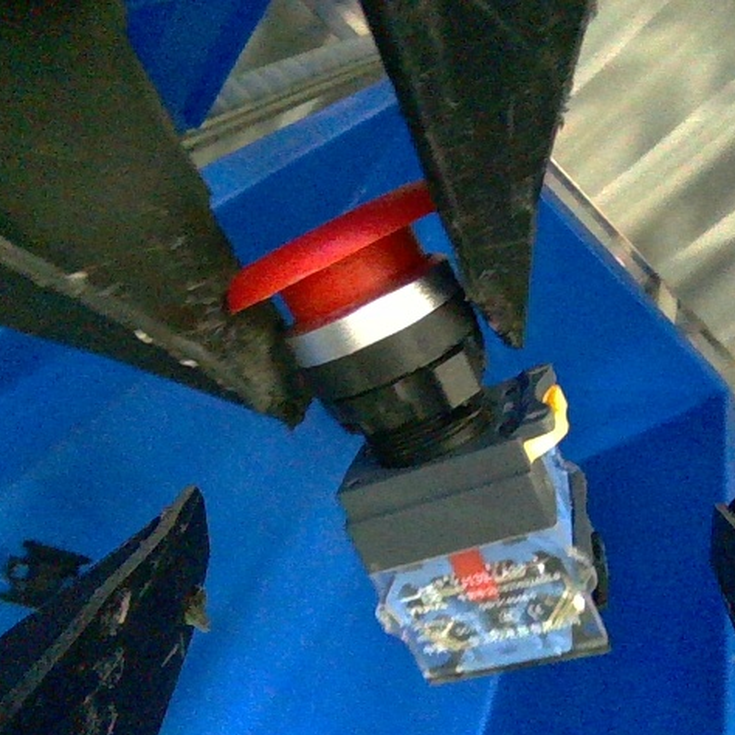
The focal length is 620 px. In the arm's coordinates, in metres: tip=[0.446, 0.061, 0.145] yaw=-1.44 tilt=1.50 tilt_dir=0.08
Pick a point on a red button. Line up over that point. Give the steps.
Red button: at (436, 464)
Going straight down, the gripper lands at: (453, 518)
Error right in the image: about -0.011 m
Error up in the image: about -0.003 m
Image right, in the arm's axes = (cos(yaw), sin(yaw)) = (cos(-1.44), sin(-1.44)) = (0.130, -0.991)
Image up, in the arm's axes = (-sin(yaw), cos(yaw)) = (0.991, 0.130)
Move = error right * image right + error up * image up = -0.011 * (0.130, -0.991) + (-0.003) * (0.991, 0.130) = (-0.004, 0.011) m
New position = tip + move = (0.446, 0.061) + (-0.004, 0.011) = (0.442, 0.072) m
Length of the move = sqrt((-0.004)^2 + 0.011^2) = 0.012 m
Lined up before moving (within 0.02 m)? 0.012 < 0.02, so yes
